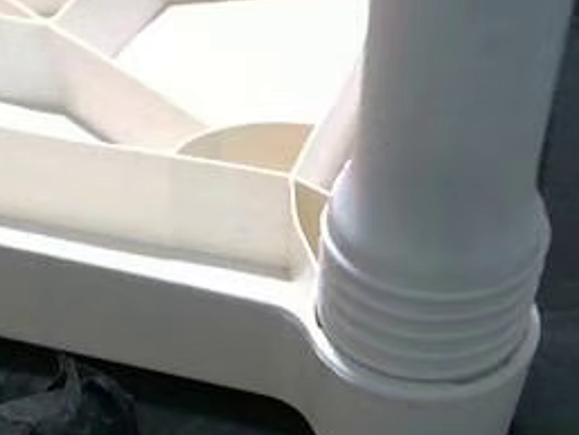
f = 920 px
(1) How far away does pixel [393, 386] sit from the point where this was shot?
[1] 0.187m
[2] 1.187m
[3] 0.641m
[4] 0.346m
Solution: 1
(2) Say the depth of pixel [77, 409].
[1] 0.091m
[2] 0.175m
Solution: 1
(3) Looking at this photo, what's the depth of pixel [55, 285]?
[1] 0.111m
[2] 0.223m
Solution: 2
(4) So how far away from us is pixel [370, 305] in this picture?
[1] 0.182m
[2] 0.329m
[3] 0.594m
[4] 1.071m
Solution: 1
(5) Say the depth of pixel [501, 23].
[1] 0.249m
[2] 0.420m
[3] 0.148m
Solution: 3
(6) What's the straight distance from pixel [55, 285] over to pixel [343, 291]?
[1] 0.076m
[2] 0.250m
[3] 0.138m
[4] 0.042m
Solution: 1
(7) i need the depth for pixel [390, 282]
[1] 0.047m
[2] 0.091m
[3] 0.346m
[4] 0.178m
Solution: 4
